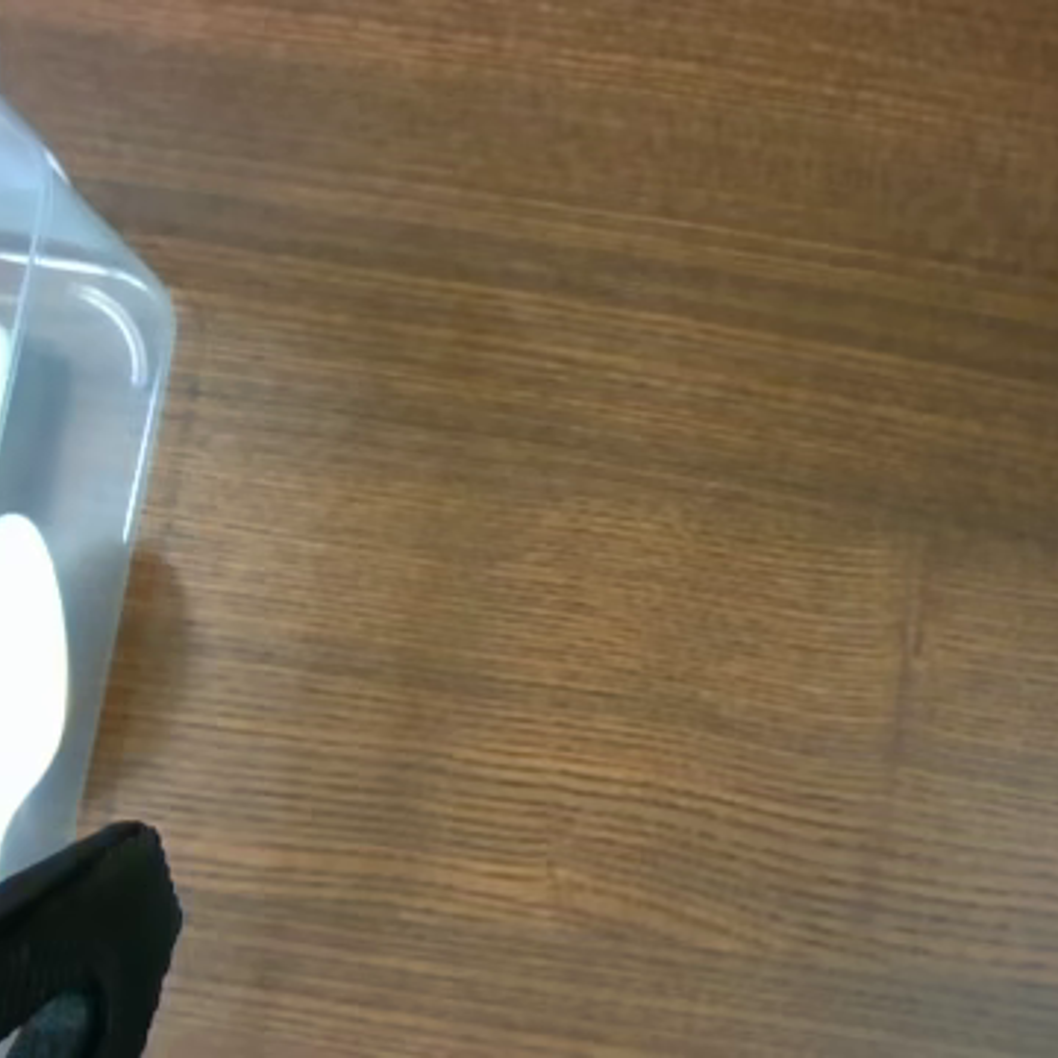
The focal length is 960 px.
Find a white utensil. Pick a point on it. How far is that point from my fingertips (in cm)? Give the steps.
Where the fingertips would meet: at (629, 875), depth ≈ 9.5 cm
White utensil: at (10, 636), depth ≈ 19.9 cm
Forward = object depth - fingertip depth = 19.9 - 9.5 = 10.4 cm
Right of the fingertips ≈ -13.0 cm
Down from the fingertips ≈ -1.2 cm
Straight-line distance = √(forward² + right² + down²) = √(10.4² + (-13.0)² + (-1.2)²) = 16.7 cm
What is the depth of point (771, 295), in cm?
24.0
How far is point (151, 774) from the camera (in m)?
0.217
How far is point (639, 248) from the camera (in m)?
0.240
